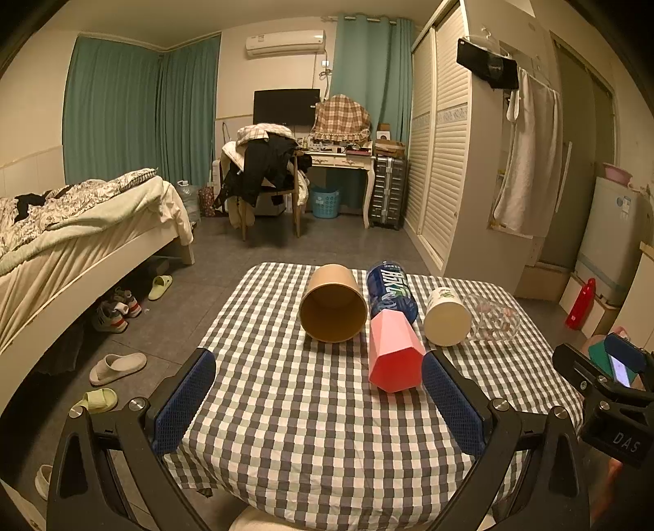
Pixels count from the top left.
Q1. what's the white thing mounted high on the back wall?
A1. it's an air conditioner unit.

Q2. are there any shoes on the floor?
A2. yes, there are several.

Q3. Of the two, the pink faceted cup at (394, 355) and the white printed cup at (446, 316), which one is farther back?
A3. white printed cup

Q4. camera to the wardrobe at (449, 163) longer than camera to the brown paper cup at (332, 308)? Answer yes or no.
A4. yes

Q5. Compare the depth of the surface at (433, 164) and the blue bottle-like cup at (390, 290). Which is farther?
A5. surface at (433, 164)

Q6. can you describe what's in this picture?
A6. a robot's or hand-held grippers reach toward a few cups and a can on a checkered table in a bedroom with a bed, a cluttered desk and teal curtains.

